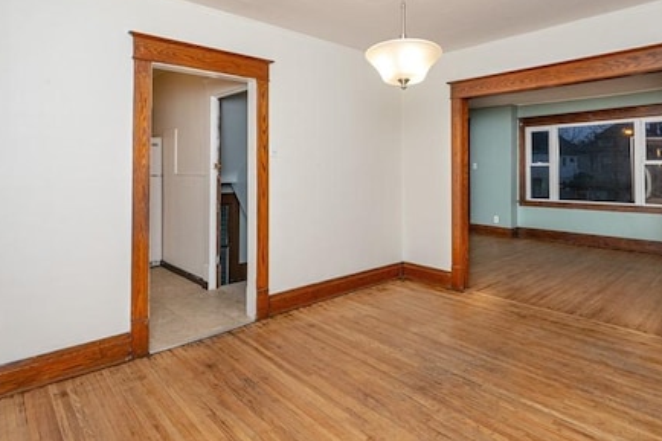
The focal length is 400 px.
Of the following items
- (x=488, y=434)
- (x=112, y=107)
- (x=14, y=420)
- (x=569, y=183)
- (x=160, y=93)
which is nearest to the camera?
(x=488, y=434)

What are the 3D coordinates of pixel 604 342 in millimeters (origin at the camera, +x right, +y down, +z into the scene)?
(2181, 962, 3007)

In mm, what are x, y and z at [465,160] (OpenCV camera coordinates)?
(1550, -684, 4314)

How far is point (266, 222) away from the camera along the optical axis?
383 cm

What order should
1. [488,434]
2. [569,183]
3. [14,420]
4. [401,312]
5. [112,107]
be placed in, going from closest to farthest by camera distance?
[488,434]
[14,420]
[112,107]
[401,312]
[569,183]

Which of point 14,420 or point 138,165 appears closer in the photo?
point 14,420

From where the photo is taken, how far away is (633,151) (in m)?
6.09

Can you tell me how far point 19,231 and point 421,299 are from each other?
3.33 m

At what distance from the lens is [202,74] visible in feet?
11.3

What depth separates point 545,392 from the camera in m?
2.40

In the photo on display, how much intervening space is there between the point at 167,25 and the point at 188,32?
16 centimetres

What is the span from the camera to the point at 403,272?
5033 millimetres

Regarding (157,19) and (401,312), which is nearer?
(157,19)

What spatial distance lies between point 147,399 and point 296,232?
1.86m

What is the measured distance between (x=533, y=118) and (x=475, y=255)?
126 inches

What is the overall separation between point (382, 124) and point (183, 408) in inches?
135

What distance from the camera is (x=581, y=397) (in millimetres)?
2317

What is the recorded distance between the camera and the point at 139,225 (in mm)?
3155

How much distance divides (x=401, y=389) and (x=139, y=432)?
1.44 meters

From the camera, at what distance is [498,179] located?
7505 millimetres

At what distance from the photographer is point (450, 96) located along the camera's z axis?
431 cm

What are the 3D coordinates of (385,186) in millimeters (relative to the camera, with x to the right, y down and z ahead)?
(688, -425, 4784)

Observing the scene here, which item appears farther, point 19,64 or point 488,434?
point 19,64
